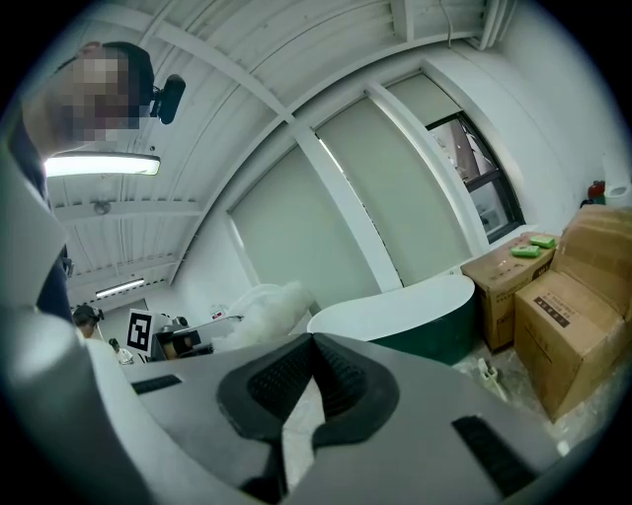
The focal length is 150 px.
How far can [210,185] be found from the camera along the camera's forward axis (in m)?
1.736

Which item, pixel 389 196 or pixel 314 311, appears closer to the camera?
pixel 389 196

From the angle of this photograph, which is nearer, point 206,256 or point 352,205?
point 352,205

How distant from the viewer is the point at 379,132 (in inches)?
47.27

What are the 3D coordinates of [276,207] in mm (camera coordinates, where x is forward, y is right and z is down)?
(1774, -513, -620)

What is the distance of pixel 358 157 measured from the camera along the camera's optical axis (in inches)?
52.47

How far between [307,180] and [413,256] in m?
1.370

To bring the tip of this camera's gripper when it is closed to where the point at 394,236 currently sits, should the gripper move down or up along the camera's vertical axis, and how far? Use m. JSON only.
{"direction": "up", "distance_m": 0.258}

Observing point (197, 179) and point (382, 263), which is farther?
point (197, 179)

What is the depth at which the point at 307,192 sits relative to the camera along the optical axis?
5.211ft

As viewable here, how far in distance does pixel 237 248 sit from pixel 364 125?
2218 millimetres

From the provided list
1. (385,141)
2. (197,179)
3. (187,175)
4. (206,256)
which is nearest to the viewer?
(385,141)

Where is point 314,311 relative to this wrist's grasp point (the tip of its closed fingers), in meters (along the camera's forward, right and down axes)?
(1.685, -0.026, 0.616)

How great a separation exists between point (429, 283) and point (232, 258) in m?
2.388

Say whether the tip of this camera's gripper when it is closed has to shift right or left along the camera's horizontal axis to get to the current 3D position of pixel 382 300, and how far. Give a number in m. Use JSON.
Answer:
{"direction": "right", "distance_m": 0.602}

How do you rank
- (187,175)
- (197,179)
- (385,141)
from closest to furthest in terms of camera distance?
(385,141)
(187,175)
(197,179)

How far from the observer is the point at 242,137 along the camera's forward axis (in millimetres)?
1375

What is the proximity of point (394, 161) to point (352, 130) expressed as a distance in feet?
1.879

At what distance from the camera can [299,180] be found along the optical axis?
1600mm

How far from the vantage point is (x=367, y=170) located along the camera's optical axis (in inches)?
52.25

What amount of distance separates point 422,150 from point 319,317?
5.996 feet

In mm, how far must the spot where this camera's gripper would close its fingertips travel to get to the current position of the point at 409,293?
1362

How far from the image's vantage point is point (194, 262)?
257.7cm

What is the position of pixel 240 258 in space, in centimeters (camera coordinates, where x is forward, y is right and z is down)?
(198.6, -108.9, 2.3)

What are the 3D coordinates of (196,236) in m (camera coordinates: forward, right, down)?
(2.394, -2.321, -0.406)

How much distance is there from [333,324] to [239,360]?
139.8 cm

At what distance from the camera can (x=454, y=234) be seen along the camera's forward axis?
1109mm
